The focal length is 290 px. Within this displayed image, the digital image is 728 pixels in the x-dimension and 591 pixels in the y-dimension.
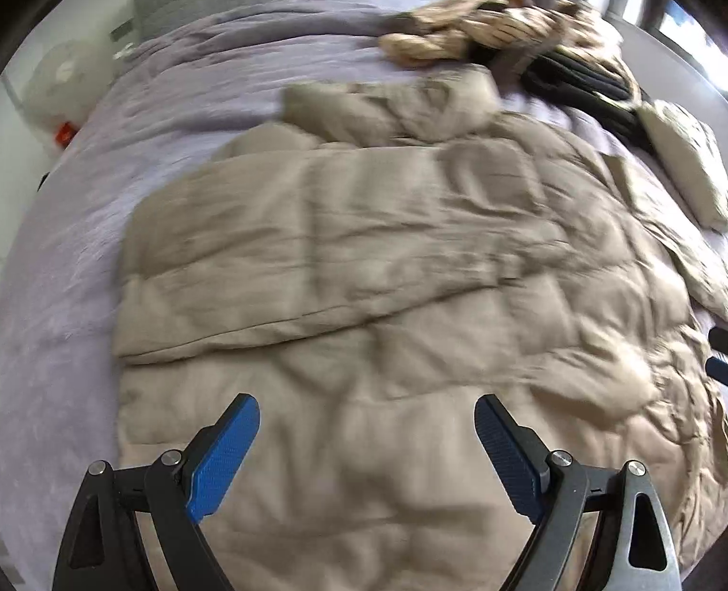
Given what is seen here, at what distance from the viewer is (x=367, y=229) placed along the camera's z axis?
19.4 centimetres

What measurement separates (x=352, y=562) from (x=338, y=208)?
0.710 ft

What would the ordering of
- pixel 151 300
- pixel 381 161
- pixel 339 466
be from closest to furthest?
1. pixel 339 466
2. pixel 151 300
3. pixel 381 161

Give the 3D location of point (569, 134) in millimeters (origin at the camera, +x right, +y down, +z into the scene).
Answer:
(237, -193, 243)

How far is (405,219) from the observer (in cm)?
19.9

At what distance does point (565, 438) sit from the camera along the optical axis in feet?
0.437

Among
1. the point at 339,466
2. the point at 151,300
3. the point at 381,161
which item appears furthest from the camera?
the point at 381,161

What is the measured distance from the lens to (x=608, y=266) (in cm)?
17.8

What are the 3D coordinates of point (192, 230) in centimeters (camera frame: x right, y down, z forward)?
(-12.9, -5.1, 19.1)

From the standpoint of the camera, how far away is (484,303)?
178 millimetres

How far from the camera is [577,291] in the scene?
17.5cm

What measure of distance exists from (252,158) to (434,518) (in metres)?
0.276

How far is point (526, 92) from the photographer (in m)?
0.351

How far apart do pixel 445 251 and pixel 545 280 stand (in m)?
0.078

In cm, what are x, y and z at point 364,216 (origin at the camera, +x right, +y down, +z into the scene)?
(0.0, -5.5, 19.8)

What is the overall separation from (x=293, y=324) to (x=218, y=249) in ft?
0.255

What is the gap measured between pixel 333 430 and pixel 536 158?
291 mm

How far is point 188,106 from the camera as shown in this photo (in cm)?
40.9

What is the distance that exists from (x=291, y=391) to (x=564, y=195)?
0.273 meters

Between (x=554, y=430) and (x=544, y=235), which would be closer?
(x=554, y=430)

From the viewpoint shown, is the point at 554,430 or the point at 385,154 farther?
the point at 385,154

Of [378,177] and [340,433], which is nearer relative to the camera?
[340,433]

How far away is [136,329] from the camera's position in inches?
6.64
